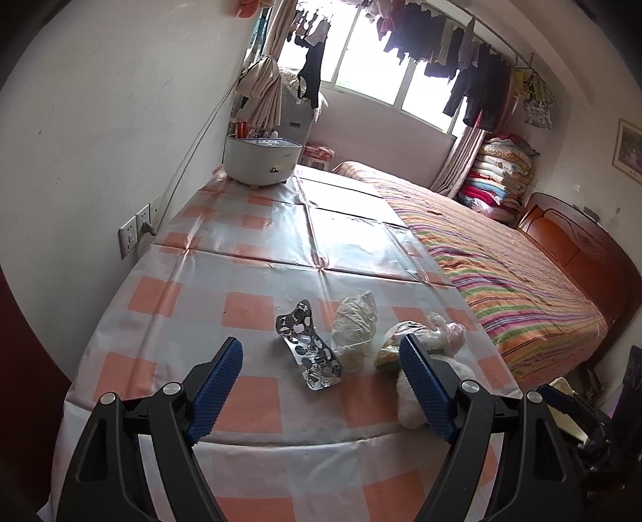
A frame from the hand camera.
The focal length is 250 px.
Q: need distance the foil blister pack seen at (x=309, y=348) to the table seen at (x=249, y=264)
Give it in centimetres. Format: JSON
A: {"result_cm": 15.4}
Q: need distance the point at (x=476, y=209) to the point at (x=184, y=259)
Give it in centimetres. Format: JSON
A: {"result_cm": 281.7}
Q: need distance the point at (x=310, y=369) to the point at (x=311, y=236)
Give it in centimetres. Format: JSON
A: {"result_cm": 27.8}
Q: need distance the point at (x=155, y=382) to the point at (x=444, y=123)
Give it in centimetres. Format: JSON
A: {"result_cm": 332.1}
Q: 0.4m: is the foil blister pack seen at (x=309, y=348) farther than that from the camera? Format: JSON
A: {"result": false}
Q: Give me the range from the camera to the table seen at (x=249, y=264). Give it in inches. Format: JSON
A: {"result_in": 13.0}
